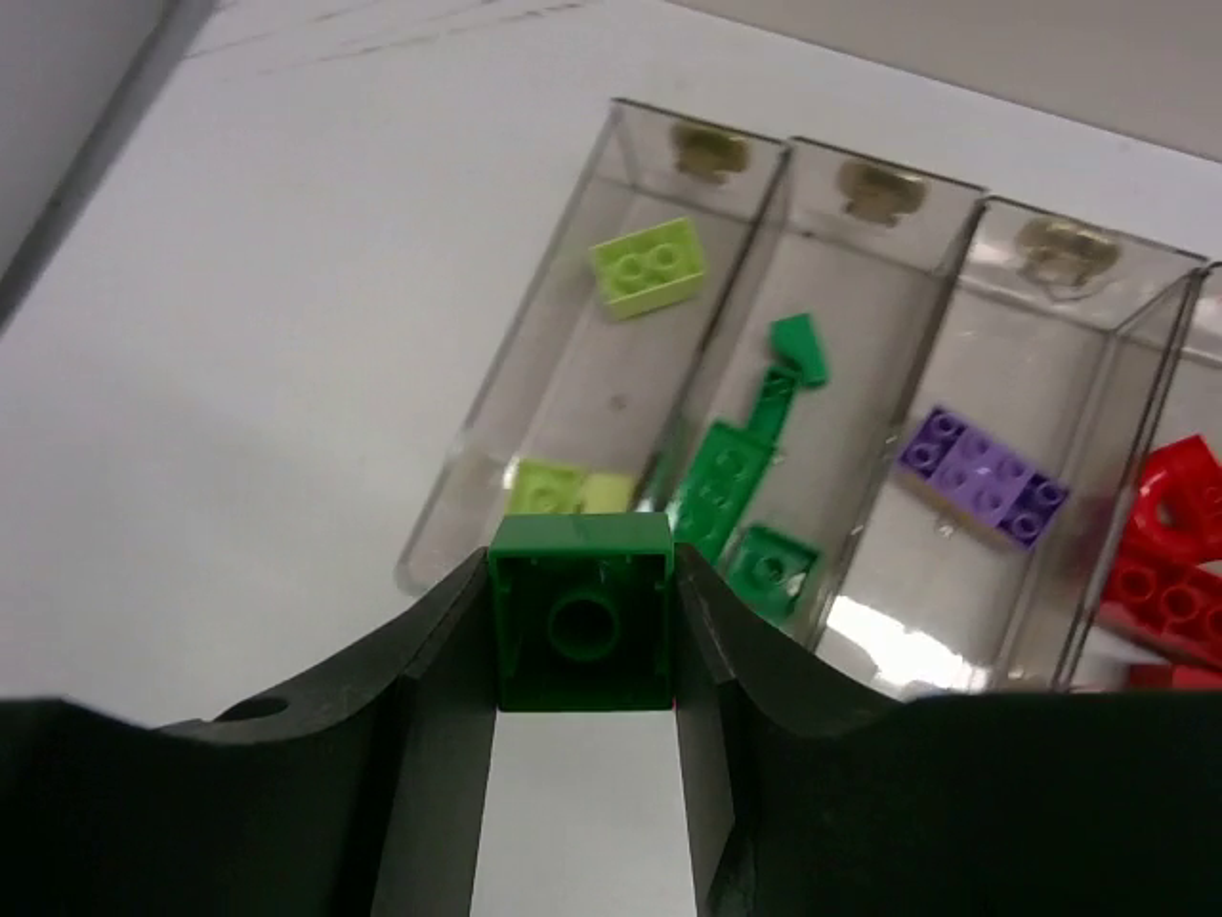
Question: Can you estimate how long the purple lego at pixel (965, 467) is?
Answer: 2.4 in.

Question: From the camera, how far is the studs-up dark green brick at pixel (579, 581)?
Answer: 5.0 in.

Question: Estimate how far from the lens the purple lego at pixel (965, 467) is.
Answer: 12.1 in.

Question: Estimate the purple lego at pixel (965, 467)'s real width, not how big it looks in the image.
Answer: 1.3 in.

